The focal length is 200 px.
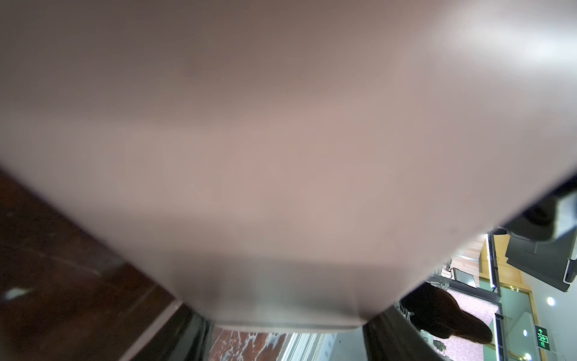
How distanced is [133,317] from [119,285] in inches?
0.64

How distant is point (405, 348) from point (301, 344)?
188 millimetres

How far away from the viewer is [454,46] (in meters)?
0.03

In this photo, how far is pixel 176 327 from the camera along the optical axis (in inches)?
2.73

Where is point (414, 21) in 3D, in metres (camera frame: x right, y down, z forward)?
(0.016, -0.019, 0.026)

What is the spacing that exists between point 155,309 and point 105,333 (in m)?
0.02

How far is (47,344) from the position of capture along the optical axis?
0.220 ft

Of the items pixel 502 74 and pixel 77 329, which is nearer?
pixel 502 74

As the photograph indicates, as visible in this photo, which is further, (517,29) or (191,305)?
(191,305)

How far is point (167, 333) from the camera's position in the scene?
6.7 centimetres

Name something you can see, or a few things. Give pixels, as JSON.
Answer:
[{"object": "pink eyeglass case", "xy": [281, 156]}, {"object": "small green lit sign", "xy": [542, 340]}]

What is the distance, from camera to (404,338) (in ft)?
0.21

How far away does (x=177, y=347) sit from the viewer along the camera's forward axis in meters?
0.07

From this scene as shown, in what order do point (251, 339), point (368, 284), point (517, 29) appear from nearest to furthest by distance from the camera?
point (517, 29) < point (368, 284) < point (251, 339)

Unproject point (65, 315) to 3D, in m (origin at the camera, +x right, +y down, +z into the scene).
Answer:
(-0.077, 0.044, 0.070)

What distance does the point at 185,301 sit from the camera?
2.89 inches

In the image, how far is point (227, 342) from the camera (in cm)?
13.0

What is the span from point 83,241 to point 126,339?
4.5 centimetres
